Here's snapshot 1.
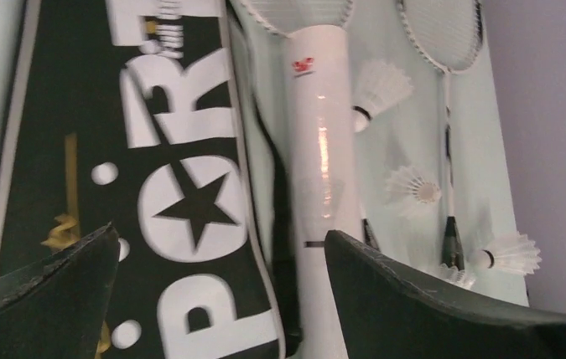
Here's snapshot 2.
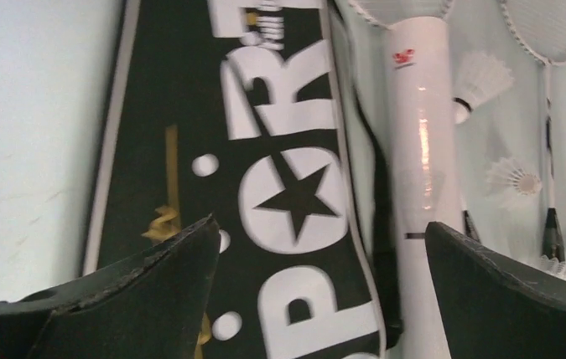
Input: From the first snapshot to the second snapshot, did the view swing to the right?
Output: no
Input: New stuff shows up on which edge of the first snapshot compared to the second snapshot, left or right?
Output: right
